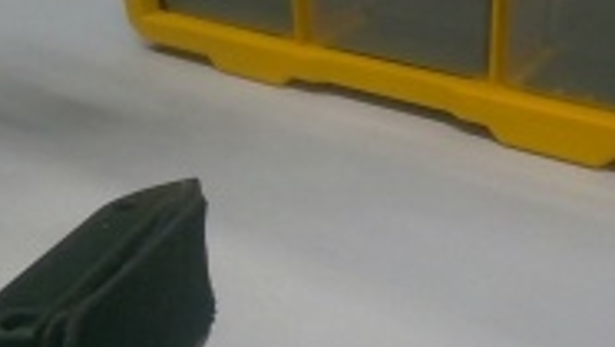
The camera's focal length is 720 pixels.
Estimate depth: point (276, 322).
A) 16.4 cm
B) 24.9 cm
B
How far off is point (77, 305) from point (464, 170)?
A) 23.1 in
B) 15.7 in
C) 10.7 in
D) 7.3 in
C
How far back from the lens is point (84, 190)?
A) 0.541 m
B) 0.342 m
B
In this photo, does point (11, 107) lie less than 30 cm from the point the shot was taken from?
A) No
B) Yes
A
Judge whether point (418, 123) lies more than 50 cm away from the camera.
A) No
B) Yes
A
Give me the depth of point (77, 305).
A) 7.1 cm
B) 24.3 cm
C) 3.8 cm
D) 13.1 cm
A
